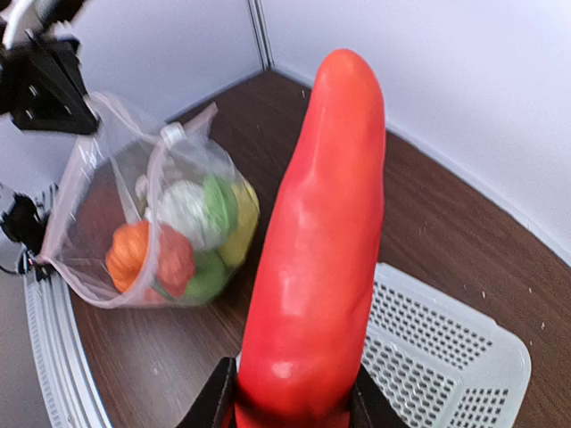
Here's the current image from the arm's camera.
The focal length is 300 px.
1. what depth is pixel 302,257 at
6.0 centimeters
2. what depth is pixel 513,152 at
39.1 centimeters
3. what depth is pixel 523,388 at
19.9 centimeters
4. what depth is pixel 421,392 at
30.3 centimeters
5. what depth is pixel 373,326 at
34.4 centimeters
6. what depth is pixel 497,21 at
29.5 centimeters
